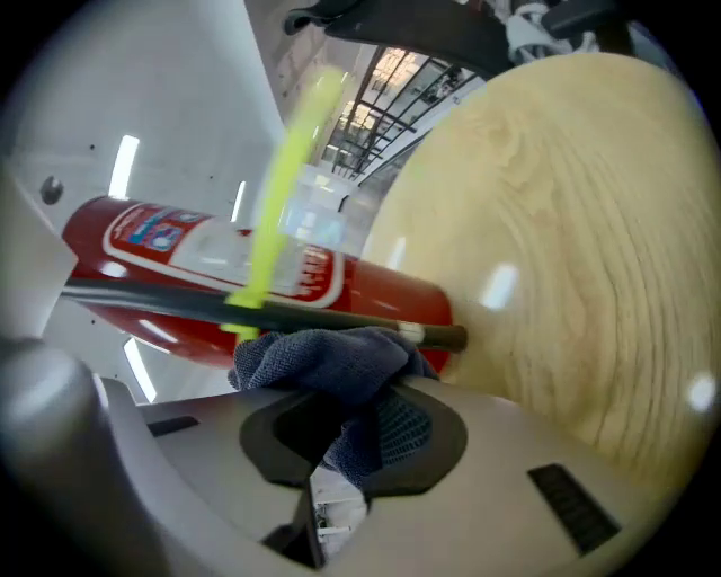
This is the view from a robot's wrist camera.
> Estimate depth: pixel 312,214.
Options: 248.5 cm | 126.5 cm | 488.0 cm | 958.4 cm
488.0 cm
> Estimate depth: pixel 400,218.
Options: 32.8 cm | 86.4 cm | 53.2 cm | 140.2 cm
32.8 cm
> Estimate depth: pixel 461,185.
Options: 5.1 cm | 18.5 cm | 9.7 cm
18.5 cm
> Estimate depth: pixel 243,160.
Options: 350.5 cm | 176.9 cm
350.5 cm
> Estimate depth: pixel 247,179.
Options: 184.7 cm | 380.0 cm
380.0 cm
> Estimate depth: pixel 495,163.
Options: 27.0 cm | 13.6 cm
13.6 cm
